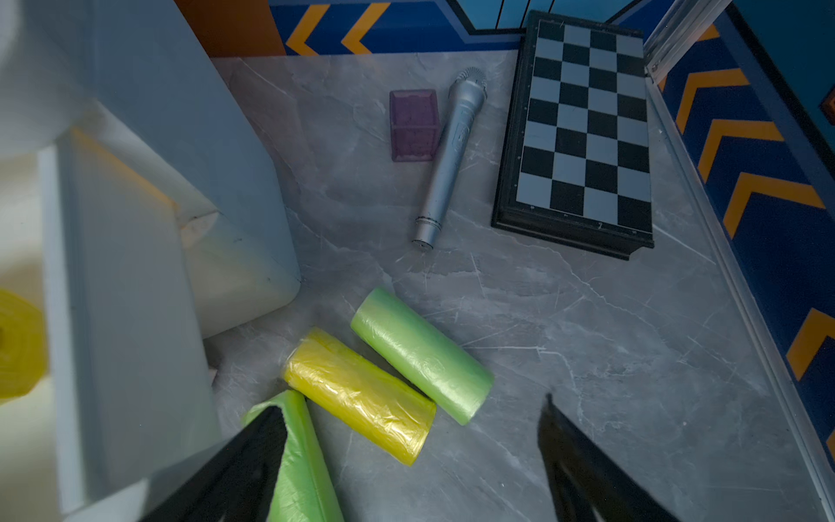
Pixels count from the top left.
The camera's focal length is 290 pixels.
Operator: If the yellow roll were moved to the opposite side of the gripper, would it then be to the left of the gripper from the camera's view?
Robot: No.
Operator: Which of the yellow roll or the purple cube at column 413, row 124 would a wiper moving upward from the image's bottom border reach sooner?
Robot: The yellow roll.
